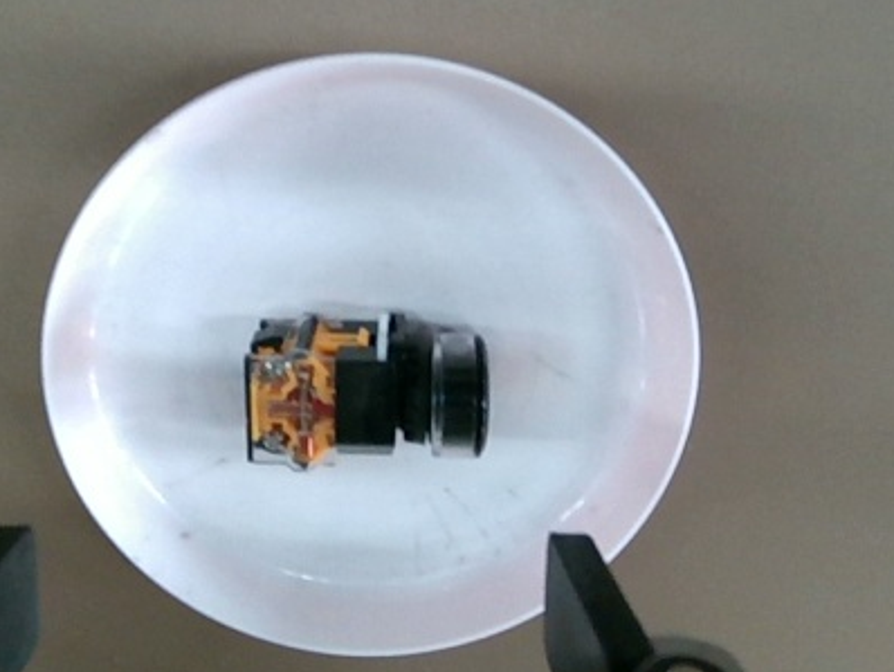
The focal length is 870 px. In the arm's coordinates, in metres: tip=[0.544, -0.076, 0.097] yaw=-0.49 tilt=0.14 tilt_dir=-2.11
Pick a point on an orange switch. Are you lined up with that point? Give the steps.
Orange switch: pixel (367, 389)
Going straight down, the gripper lands at: (314, 386)
Offset right in the picture ≈ 0.015 m
Offset up in the picture ≈ 0.000 m
Picture right, in the arm's axes = (cos(yaw), sin(yaw)) = (cos(-0.49), sin(-0.49)) = (0.882, -0.471)
Picture up, in the arm's axes = (-sin(yaw), cos(yaw)) = (0.471, 0.882)
Move = offset right · picture right + offset up · picture up = 0.015 · (0.882, -0.471) + 0.000 · (0.471, 0.882) = (0.013, -0.007) m
Goal = tip + move = (0.544, -0.076) + (0.013, -0.007) = (0.557, -0.083) m
Length of the move = √(0.013² + (-0.007)²) = 0.015 m
Lined up (within 0.02 m)? 0.015 < 0.02, so yes
